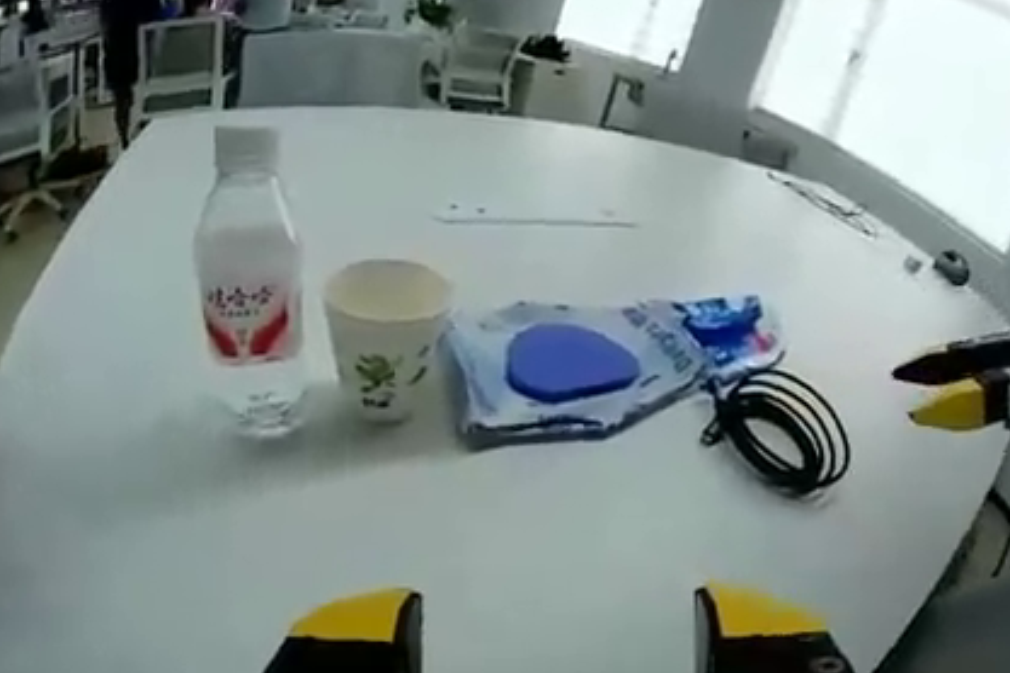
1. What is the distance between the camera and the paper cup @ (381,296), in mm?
Roughly 280 mm.
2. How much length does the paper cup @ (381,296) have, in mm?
Roughly 97 mm.
